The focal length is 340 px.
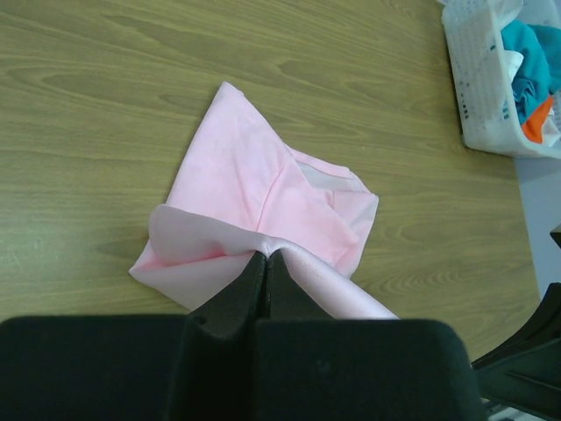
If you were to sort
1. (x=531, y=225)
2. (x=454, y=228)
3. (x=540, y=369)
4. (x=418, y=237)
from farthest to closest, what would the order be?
(x=531, y=225), (x=454, y=228), (x=418, y=237), (x=540, y=369)

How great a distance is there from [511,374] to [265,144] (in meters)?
0.30

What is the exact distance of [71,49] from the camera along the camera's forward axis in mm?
302

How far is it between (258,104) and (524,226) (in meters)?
0.59

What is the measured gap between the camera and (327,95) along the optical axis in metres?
0.45

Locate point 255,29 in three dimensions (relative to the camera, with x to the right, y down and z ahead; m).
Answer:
(-0.033, -0.223, 0.411)

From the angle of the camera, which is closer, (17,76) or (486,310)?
(17,76)

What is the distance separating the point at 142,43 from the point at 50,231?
199 millimetres

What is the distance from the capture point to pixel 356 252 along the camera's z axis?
41.4 cm

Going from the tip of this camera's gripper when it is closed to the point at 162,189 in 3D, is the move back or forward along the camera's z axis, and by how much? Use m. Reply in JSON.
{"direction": "forward", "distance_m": 0.172}

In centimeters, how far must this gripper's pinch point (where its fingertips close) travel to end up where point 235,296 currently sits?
5.7

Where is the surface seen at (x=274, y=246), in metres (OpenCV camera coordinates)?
(-0.003, 0.013, 0.141)

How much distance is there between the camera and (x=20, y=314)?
9.92 inches

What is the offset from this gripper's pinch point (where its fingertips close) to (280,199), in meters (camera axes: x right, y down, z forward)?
(0.004, -0.035, 0.230)

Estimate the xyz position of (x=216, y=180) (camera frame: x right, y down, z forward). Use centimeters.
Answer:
(-6.7, -3.4, 34.4)

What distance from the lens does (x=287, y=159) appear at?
1.274 ft

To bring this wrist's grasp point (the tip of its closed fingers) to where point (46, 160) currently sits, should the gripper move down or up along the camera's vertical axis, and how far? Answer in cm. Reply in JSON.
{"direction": "up", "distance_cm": 6.3}

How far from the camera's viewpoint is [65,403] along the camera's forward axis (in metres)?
0.03

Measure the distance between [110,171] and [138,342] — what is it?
1.007ft

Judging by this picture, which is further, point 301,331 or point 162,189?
point 162,189

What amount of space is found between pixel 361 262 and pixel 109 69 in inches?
13.61

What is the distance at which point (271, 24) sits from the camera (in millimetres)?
425

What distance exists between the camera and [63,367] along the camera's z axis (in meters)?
0.03

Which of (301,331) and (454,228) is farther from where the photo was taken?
(454,228)

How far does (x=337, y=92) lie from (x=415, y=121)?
157 millimetres

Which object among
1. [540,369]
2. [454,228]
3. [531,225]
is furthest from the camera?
[531,225]

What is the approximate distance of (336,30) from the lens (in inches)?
19.05
